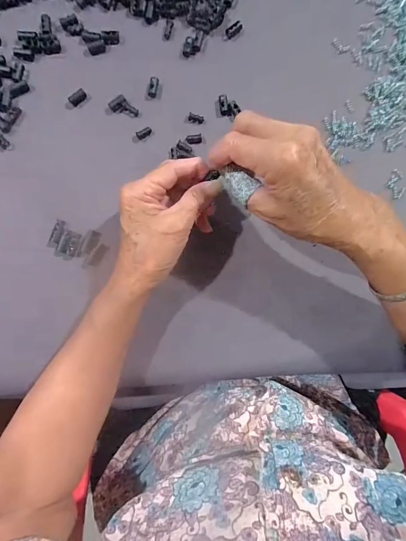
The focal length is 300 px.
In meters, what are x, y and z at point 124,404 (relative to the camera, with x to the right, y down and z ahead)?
(-0.087, 0.149, 0.338)

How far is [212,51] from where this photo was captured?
13.09 inches

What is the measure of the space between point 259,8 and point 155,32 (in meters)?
0.120

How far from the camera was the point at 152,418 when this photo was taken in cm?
37.4

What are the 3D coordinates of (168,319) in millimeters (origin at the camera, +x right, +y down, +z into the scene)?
(-35, 50, 311)

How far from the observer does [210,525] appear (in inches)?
7.73

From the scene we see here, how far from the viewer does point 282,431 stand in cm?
28.8

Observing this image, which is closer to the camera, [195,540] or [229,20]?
[195,540]

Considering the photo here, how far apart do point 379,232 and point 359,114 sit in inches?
7.69

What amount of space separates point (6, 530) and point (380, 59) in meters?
0.568

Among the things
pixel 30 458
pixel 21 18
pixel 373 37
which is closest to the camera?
pixel 30 458

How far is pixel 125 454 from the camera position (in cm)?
36.1

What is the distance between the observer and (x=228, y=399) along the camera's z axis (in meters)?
0.346

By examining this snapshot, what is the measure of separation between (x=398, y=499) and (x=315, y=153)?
24.7 cm

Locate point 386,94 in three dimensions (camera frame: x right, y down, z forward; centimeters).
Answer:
(20.7, -19.8, 34.2)

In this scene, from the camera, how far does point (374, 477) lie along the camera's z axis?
0.222 metres

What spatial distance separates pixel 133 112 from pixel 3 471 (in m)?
0.348

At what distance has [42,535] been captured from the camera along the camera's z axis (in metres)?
0.237

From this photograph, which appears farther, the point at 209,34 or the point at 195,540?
the point at 209,34

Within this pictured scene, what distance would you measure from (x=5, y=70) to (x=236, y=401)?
424 mm

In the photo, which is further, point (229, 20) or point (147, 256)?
point (229, 20)

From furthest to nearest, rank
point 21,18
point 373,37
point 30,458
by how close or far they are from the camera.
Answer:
point 373,37
point 21,18
point 30,458

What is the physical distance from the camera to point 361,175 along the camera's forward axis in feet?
1.129
